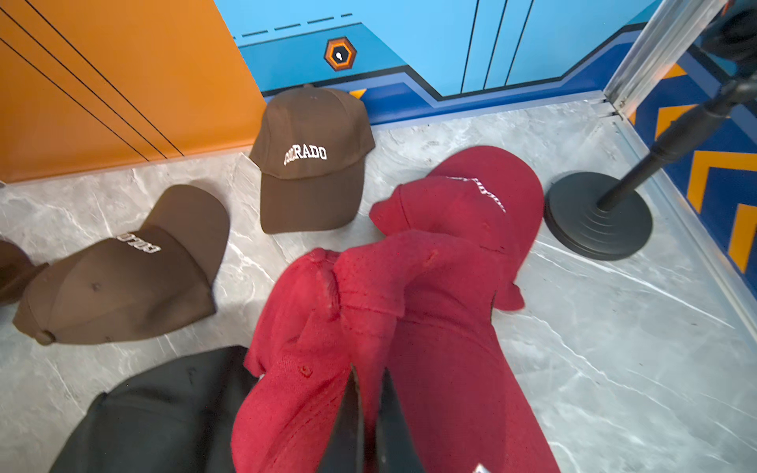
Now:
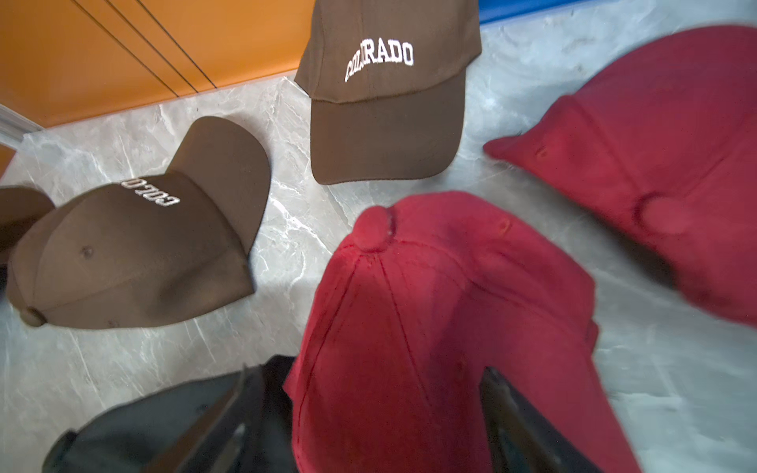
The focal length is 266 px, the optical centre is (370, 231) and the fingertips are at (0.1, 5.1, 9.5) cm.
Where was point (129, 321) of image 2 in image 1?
[121, 336]
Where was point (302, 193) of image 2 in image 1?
[253, 240]
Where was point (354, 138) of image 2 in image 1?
[289, 203]
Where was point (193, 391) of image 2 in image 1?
[184, 361]
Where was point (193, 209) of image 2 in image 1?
[171, 254]
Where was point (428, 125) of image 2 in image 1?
[338, 195]
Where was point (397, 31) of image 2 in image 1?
[315, 140]
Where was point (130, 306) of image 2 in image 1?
[125, 324]
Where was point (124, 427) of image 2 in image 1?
[142, 384]
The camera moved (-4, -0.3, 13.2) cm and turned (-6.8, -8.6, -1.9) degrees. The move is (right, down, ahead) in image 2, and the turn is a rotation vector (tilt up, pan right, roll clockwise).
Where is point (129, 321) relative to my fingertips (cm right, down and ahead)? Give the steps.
Match in image 1: (121, 336)
Lens distortion: small
With the camera's turn undone = (121, 336) rotated by (6.8, 8.6, 1.9) degrees = (191, 285)
Parallax in x = 191 - 129 = 62 px
Pixels from centre = 191 - 370 = -179 px
Depth = (focal length · move right - pixels from centre · move ahead) / parallax = (266 · (-4) - (-179) · 13.2) / 62 = (-1064 - (-2362.8)) / 62 = 1298.8 / 62 = 20.9 cm
Right of the camera ≈ -19.0 cm
Down from the camera ≈ 6.7 cm
From the fingertips = (right, down, depth) - fingertips = (-19.0, 6.7, 20.9) - (0.1, 5.1, 9.5) = (-19.1, 1.6, 11.4) cm
Between the fingers? no
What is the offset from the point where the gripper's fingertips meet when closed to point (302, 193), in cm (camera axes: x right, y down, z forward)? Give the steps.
Match in image 1: (253, 240)
Lens distortion: small, but non-square pixels can throw off triangulation
Depth ≈ 27.7 cm
Right of the camera ≈ -7.1 cm
Down from the camera ≈ -3.6 cm
From the fingertips = (right, down, depth) - fingertips = (-7.1, -3.6, 27.7) - (0.1, 5.1, 9.5) = (-7.2, -8.7, 18.2) cm
Between the fingers? no
